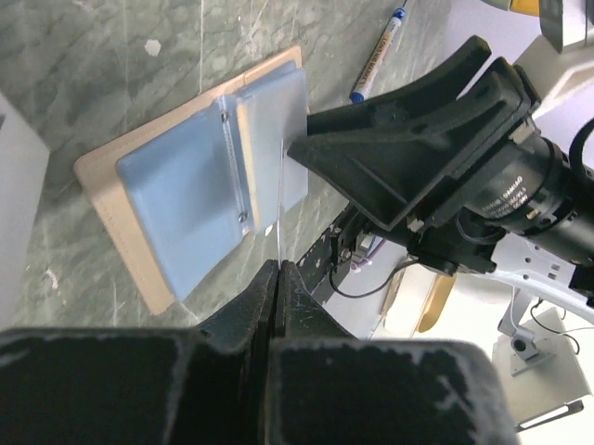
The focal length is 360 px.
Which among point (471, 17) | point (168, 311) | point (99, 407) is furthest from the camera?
point (471, 17)

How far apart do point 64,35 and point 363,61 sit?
0.26 metres

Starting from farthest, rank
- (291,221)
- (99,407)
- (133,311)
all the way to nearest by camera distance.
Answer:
1. (291,221)
2. (133,311)
3. (99,407)

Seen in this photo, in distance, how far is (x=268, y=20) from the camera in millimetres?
203

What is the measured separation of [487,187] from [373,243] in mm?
363

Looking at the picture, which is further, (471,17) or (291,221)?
(471,17)

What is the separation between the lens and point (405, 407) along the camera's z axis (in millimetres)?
29

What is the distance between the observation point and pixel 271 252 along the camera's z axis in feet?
0.99

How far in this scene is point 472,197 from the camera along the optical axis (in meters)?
0.21

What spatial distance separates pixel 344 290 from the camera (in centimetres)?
53.9

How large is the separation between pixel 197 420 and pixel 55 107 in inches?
5.26

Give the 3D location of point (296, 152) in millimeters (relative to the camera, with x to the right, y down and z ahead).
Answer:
(0, -45, 225)

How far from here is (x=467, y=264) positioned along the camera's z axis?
38.6 centimetres

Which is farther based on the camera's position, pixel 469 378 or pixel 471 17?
pixel 471 17

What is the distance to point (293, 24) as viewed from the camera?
22.2cm

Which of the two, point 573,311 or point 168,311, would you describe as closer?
point 168,311

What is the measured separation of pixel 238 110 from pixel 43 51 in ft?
0.30

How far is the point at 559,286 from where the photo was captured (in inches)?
15.06

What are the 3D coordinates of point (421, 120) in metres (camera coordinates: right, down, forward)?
(0.065, -0.054, 0.188)

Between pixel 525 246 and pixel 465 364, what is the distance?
42.8 centimetres

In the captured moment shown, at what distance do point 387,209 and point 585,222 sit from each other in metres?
0.12

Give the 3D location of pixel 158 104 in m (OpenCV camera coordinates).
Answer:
(-0.062, -0.054, 0.163)

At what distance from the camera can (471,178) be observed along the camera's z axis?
0.642 feet
